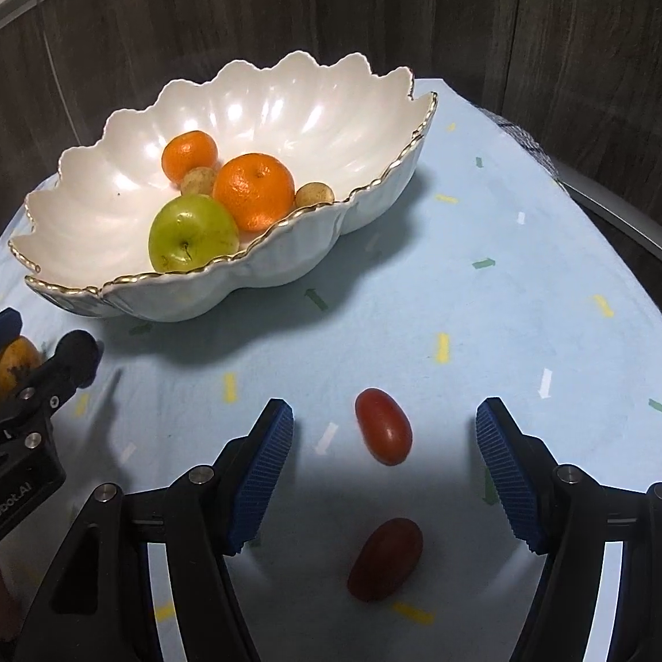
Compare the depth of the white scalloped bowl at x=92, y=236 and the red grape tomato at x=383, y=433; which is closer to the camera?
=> the red grape tomato
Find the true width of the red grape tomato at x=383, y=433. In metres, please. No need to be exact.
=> about 0.02 meters
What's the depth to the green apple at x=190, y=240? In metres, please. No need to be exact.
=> about 0.14 meters
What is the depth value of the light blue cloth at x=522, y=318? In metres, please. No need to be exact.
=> about 0.16 meters
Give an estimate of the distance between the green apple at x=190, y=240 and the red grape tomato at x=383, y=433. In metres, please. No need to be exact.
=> about 0.12 meters
